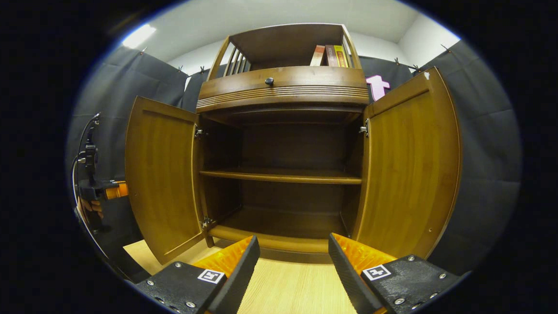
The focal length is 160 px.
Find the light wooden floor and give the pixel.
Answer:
(291, 295)

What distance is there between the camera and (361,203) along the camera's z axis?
1.201 feet

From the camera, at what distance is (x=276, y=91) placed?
0.415 meters

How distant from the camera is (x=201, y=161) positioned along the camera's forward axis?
52.8 cm

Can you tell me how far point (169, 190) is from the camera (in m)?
0.379

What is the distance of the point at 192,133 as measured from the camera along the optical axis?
0.484 meters

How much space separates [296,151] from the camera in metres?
0.796

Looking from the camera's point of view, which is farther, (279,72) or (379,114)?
(279,72)

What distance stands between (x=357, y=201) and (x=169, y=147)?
616 millimetres

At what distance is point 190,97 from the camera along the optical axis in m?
1.078

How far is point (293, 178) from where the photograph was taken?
1.406ft

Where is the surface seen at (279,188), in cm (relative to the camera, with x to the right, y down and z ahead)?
(0.2, 19.3, 82.8)

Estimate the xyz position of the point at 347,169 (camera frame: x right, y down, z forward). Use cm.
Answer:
(31.3, 6.2, 65.4)

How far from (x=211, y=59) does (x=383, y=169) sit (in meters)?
1.651

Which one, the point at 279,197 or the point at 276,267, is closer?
the point at 276,267

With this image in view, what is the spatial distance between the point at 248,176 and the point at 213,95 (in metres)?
0.345

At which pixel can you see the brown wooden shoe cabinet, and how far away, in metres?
[281, 91], 0.412 metres

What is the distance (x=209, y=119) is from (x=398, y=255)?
722 mm

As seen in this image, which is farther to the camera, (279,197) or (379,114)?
(279,197)
